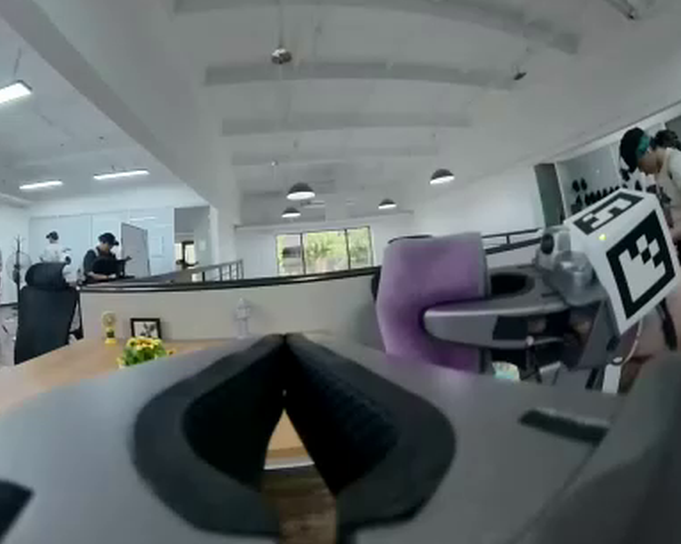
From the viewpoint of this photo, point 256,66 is 108in away.
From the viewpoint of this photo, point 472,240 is 9in away.
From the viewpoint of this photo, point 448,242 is 9in away.
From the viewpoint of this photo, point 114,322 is 40in away.
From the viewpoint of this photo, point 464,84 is 143in away.
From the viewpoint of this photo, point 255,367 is 4in away.
